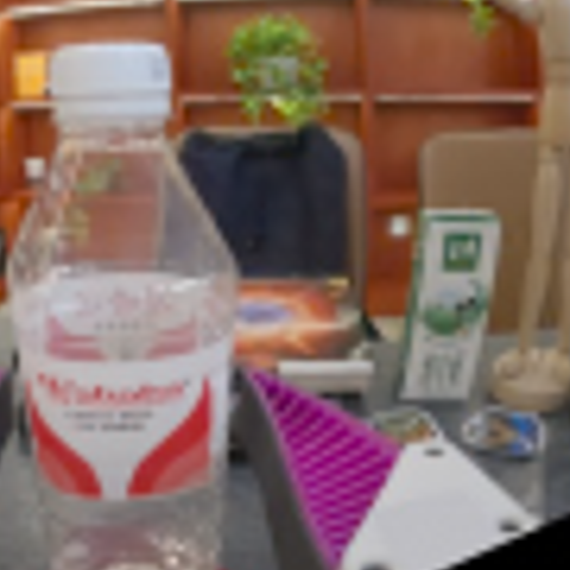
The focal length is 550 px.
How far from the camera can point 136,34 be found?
6.949ft

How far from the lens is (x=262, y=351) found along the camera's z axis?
368 millimetres

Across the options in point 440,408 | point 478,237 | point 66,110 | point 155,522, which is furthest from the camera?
point 440,408

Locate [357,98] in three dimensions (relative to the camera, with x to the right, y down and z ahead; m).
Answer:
(0.314, -0.715, 2.115)

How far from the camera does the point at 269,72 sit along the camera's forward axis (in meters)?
1.99

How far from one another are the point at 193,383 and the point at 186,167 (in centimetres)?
86.4

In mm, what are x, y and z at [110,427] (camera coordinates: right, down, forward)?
(-40, 36, 128)

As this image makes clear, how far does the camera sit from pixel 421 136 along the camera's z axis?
2.26 metres

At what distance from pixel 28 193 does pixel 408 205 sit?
67.49 inches

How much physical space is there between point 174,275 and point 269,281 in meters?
0.36

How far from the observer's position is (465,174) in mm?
949

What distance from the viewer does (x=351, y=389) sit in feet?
1.15

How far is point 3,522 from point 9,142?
2.33 meters

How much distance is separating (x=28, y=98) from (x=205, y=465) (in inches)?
93.44

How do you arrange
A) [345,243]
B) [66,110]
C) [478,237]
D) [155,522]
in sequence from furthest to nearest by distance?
[345,243] → [478,237] → [155,522] → [66,110]

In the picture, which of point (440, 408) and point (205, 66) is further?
point (205, 66)

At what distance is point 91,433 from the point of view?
0.13 metres

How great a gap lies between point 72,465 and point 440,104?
2.35m

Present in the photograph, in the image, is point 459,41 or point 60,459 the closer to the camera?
point 60,459

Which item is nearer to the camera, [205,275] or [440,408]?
[205,275]

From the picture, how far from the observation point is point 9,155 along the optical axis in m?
2.19

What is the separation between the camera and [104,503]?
0.14m

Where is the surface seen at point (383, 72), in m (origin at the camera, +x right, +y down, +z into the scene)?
(0.443, -0.838, 2.167)
